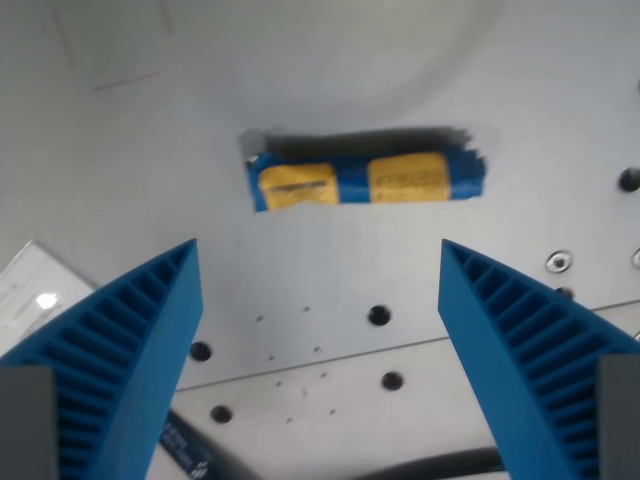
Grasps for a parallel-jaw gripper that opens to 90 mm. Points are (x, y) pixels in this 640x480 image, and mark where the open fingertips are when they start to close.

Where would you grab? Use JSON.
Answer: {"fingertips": [[361, 137], [365, 208]]}

